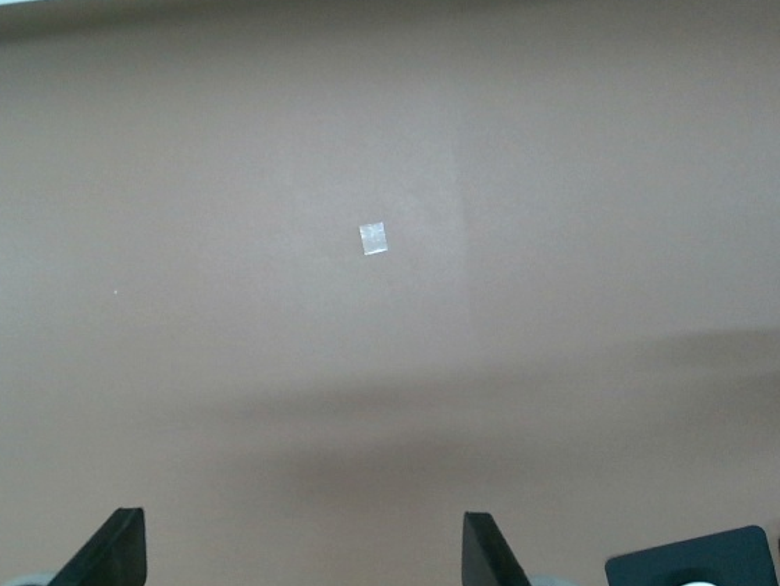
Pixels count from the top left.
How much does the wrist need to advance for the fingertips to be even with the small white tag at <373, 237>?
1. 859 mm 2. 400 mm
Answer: 2.
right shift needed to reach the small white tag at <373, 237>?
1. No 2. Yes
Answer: 2.
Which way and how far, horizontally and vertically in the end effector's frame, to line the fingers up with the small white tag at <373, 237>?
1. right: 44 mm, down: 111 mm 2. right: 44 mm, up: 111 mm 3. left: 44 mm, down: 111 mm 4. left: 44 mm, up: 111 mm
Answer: 2.
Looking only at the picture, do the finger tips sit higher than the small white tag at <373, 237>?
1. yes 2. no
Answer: 2.
